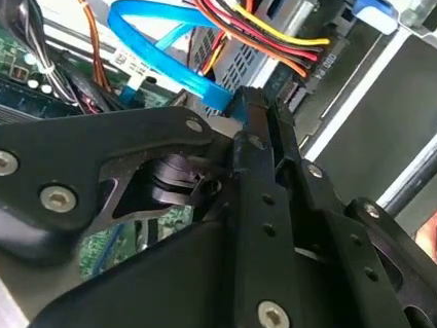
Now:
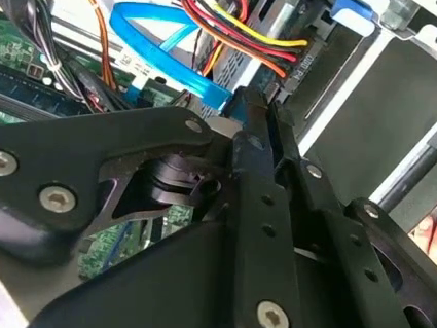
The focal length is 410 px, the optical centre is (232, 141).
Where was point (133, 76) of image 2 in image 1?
[128, 76]
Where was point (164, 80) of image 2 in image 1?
[154, 80]
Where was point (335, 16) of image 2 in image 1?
[358, 14]
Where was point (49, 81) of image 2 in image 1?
[35, 84]
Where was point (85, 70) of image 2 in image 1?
[79, 72]
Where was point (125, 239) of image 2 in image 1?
[118, 244]
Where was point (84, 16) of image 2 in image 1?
[72, 15]
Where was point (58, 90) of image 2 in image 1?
[44, 93]
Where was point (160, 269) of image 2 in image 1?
on the gripper
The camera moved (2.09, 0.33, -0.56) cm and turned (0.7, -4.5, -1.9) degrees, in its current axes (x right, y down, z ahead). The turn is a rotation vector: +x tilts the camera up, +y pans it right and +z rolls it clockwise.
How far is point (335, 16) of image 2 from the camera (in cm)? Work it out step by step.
Same point in image 1: (358, 14)
Lens distortion: small
Without the rotation = (358, 14) rotated by (-0.7, 4.5, 1.9) degrees = (398, 21)
Disparity in x = 398 - 335 = 63 px
Pixels from centre = 398 - 232 = 166 px
Depth = (focal length * move right - pixels from centre * move ahead) / disparity = (410 * 2.09 - 166 * (-0.56)) / 63 = (856.9 - (-92.96)) / 63 = 949.86 / 63 = 15.1 cm
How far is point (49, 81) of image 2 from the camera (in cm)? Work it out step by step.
Same point in image 1: (35, 84)
Lens distortion: small
Without the rotation = (35, 84) rotated by (-0.7, 4.5, 1.9) degrees = (75, 85)
Disparity in x = 75 - 49 = 26 px
Pixels from centre = 75 - 232 = -157 px
Depth = (focal length * move right - pixels from centre * move ahead) / disparity = (410 * 2.09 - (-157) * (-0.56)) / 26 = (856.9 - 87.92) / 26 = 768.98 / 26 = 29.6 cm
